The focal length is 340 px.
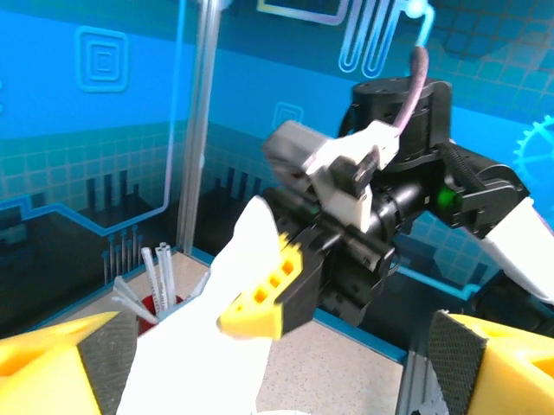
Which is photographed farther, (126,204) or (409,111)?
(126,204)

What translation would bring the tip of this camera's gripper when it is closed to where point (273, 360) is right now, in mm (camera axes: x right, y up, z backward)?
(-10, -312, -660)

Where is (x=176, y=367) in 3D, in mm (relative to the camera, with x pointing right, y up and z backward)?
(-53, -85, -177)

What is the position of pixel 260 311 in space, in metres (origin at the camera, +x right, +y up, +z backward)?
(-0.010, -0.059, -0.191)

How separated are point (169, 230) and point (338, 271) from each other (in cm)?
88.9

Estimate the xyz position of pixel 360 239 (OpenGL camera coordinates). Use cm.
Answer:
(5.3, -2.1, -21.3)

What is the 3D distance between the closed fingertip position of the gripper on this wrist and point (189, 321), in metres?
0.092

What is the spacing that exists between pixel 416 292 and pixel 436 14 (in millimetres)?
604

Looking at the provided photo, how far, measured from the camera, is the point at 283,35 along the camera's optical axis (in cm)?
77.0

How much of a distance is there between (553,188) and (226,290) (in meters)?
0.721

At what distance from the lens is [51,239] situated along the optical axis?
68.8 centimetres

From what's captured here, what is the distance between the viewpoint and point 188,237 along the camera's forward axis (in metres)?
1.081

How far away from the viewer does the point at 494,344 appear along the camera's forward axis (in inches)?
2.77

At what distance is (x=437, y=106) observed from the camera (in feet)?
0.794

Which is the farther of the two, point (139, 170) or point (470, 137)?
point (139, 170)

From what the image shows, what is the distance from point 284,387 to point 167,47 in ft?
2.601

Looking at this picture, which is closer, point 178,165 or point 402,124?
point 402,124

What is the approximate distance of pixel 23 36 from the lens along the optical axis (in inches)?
20.48

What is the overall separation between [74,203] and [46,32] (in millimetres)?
325

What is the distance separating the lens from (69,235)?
28.40 inches

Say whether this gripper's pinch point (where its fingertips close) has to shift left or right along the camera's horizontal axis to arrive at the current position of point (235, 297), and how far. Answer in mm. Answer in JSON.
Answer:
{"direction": "left", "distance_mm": 25}

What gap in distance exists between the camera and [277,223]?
225 millimetres

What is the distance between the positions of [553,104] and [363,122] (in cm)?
57.2

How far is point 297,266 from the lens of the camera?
20.0 cm

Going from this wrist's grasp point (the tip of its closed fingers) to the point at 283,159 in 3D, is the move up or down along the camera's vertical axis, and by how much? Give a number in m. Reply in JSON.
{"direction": "up", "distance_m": 0.060}

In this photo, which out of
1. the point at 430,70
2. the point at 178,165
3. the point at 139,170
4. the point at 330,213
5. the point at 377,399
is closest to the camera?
the point at 330,213

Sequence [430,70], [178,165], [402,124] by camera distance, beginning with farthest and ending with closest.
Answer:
1. [178,165]
2. [430,70]
3. [402,124]
